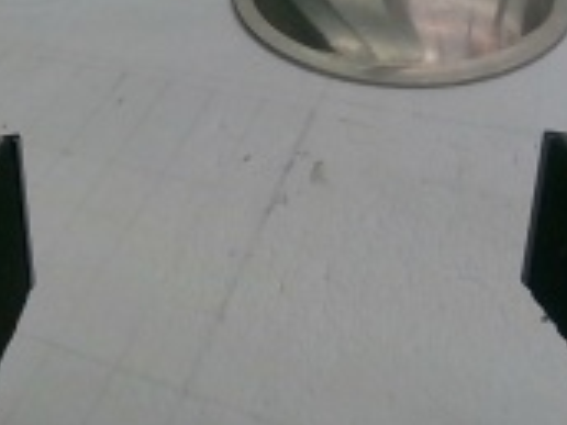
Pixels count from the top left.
3D distance between pixel (311, 420) and pixel (417, 100): 13.2 cm
farther of pixel (459, 232) and pixel (28, 80): pixel (28, 80)
proximity winner pixel (417, 100) vs pixel (357, 242): pixel (357, 242)
line length pixel (206, 317) to pixel (459, 232): 8.1 cm
d(pixel (357, 242), pixel (314, 324)): 3.3 cm
pixel (311, 420) depth: 18.4 cm
pixel (206, 317) depth estimate: 20.4 cm
